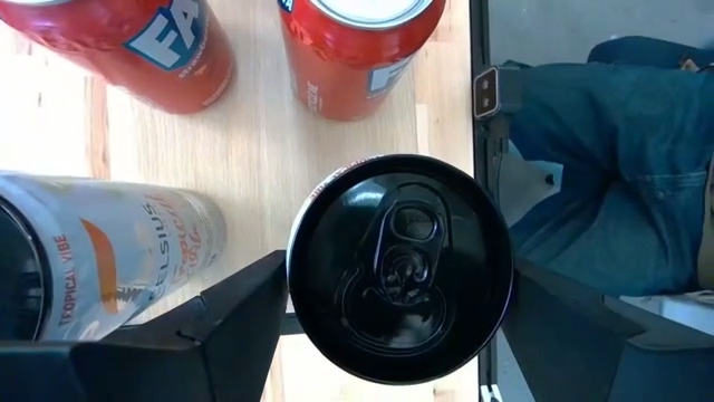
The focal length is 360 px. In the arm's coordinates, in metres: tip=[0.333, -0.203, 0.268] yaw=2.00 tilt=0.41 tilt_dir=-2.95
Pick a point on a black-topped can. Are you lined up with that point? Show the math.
Black-topped can: at (399, 257)
Going straight down, the gripper lands at: (392, 267)
Offset right in the image ≈ -0.001 m
Offset up in the image ≈ 0.005 m
Image right, in the arm's axes = (cos(yaw), sin(yaw)) = (cos(2.00), sin(2.00)) = (-0.416, 0.909)
Image up, in the arm's axes = (-sin(yaw), cos(yaw)) = (-0.909, -0.416)
Move = offset right × image right + offset up × image up = -0.001 × (-0.416, 0.909) + 0.005 × (-0.909, -0.416) = (-0.004, -0.003) m
Goal = tip + move = (0.333, -0.203) + (-0.004, -0.003) = (0.329, -0.206) m
Length of the move = √((-0.004)² + (-0.003)²) = 0.005 m
Lined up (within 0.02 m)? 0.005 < 0.02, so yes
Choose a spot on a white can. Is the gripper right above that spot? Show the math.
White can: at (125, 238)
Going straight down, the gripper lands at: (392, 267)
Offset right in the image ≈ -0.082 m
Offset up in the image ≈ 0.009 m
Image right, in the arm's axes = (cos(yaw), sin(yaw)) = (cos(2.00), sin(2.00)) = (-0.416, 0.909)
Image up, in the arm's axes = (-sin(yaw), cos(yaw)) = (-0.909, -0.416)
Move = offset right × image right + offset up × image up = -0.082 × (-0.416, 0.909) + 0.009 × (-0.909, -0.416) = (0.026, -0.078) m
Goal = tip + move = (0.333, -0.203) + (0.026, -0.078) = (0.359, -0.281) m
Length of the move = √(0.026² + (-0.078)²) = 0.082 m
Lined up (within 0.02 m)? 0.082 ≥ 0.02, so no
